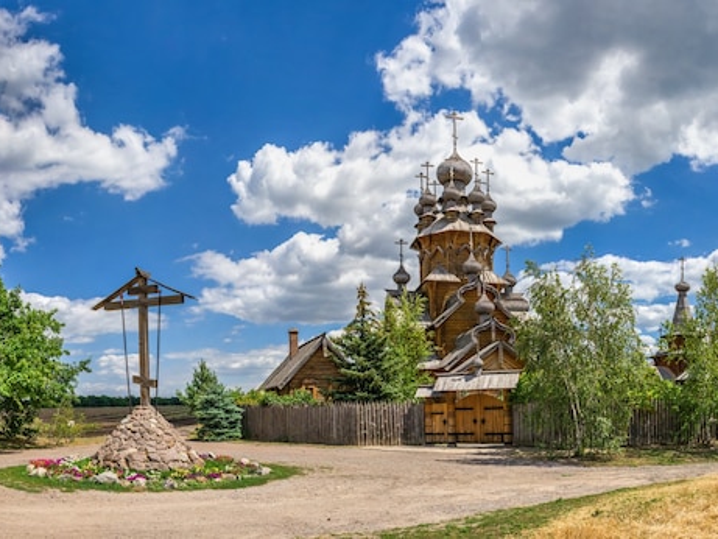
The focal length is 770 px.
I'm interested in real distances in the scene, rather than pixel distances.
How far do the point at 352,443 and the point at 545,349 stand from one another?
11027 millimetres

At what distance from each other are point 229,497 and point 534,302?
13564 millimetres

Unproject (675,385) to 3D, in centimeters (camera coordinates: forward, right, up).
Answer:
(3004, 1269, -466)

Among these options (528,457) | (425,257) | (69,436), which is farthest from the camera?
(425,257)

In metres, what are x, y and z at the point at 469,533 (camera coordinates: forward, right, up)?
(11.58, 1.68, -4.02)

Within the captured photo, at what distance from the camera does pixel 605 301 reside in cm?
2558

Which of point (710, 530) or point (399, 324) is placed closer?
point (710, 530)

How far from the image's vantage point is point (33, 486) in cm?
1772

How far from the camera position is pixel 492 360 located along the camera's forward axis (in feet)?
123

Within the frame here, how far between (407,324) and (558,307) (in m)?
21.2

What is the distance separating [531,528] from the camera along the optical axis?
11.6 meters

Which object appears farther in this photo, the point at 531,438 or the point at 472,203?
the point at 472,203

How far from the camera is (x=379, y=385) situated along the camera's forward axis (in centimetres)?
3611

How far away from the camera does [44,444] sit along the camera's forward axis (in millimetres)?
33650

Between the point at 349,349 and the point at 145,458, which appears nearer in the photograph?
the point at 145,458

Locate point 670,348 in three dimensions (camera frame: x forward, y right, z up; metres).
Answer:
(33.24, 13.83, -3.50)

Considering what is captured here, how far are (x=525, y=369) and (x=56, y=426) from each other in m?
20.6

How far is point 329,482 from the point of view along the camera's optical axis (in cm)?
1938

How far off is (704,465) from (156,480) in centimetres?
1647

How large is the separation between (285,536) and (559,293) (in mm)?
16242

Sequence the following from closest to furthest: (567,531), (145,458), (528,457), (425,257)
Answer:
1. (567,531)
2. (145,458)
3. (528,457)
4. (425,257)

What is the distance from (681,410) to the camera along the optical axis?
2869 centimetres

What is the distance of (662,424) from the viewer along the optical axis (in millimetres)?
29037
